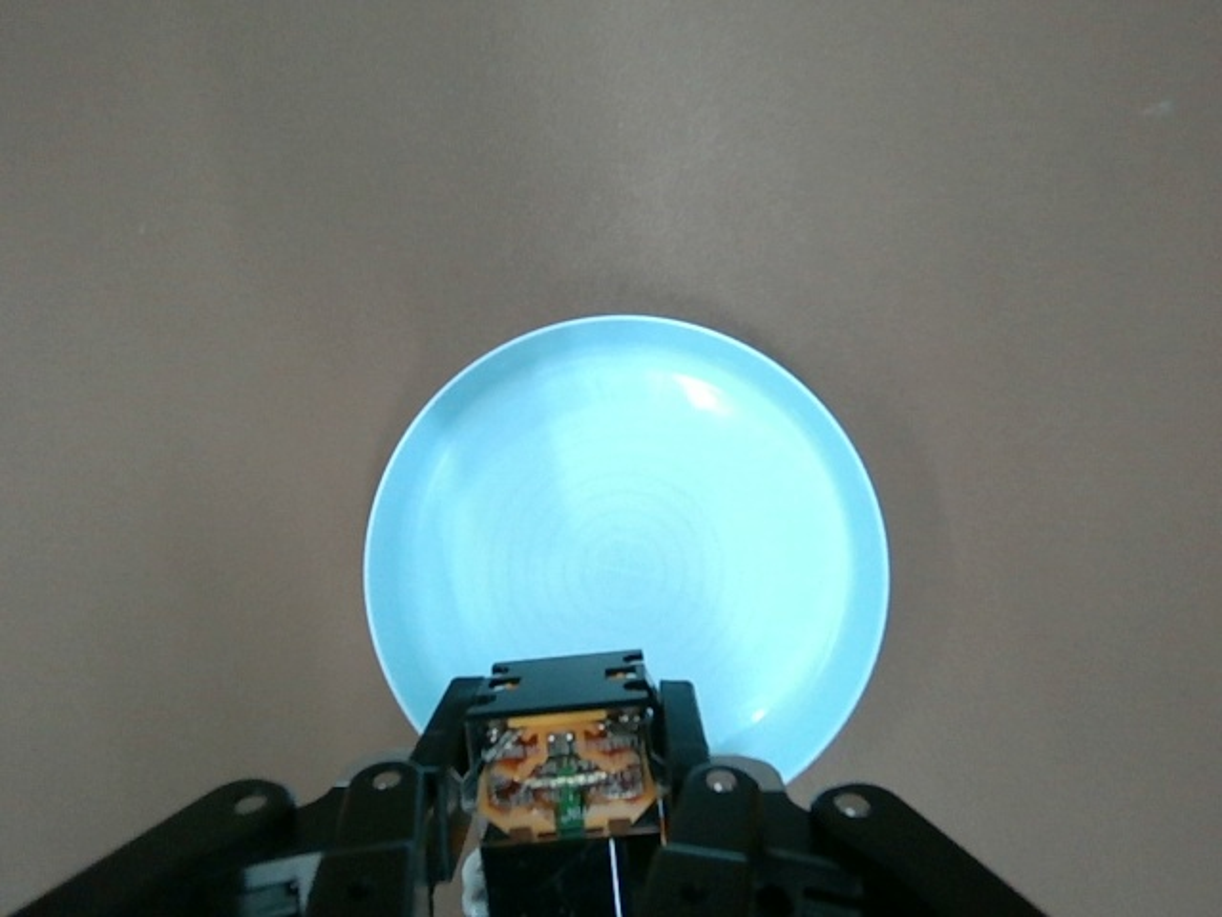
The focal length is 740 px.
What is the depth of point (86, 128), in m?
0.28
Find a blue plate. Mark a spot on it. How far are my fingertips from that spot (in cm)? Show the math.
Where the fingertips would meet: pixel (570, 746), depth: about 16.4 cm
Blue plate: pixel (621, 482), depth: about 27.6 cm
Forward = object depth - fingertip depth = 27.6 - 16.4 = 11.2 cm
Right of the fingertips: about 1.2 cm
Down from the fingertips: about -5.6 cm
Total distance = sqrt(forward^2 + right^2 + down^2) = sqrt(11.2^2 + 1.2^2 + (-5.6)^2) = 12.6 cm
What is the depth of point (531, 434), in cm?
27.6
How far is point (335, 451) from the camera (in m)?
0.28
